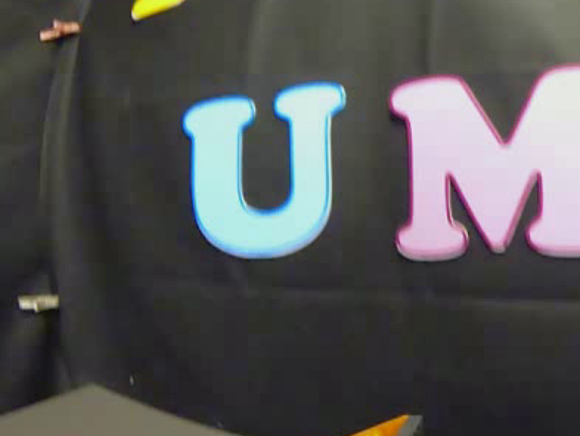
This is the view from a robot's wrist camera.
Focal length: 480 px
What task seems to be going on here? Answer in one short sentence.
No clear task can be made out, as nothing is seen being gripped or moved.
For this image, determine the depth of the point at (x=470, y=247).
70.4 cm
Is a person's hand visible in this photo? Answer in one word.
No
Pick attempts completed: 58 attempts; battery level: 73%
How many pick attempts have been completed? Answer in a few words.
58 attempts
Camera-to-black cloth wall at (x=533, y=352) range?
66.0 cm
Of the point at (x=390, y=231) and the point at (x=281, y=430), which is a longer way from the camera?
The point at (x=281, y=430)
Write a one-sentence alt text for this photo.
A blue letter U and a pink letter M stand out against a black cloth with small clips along its left side.
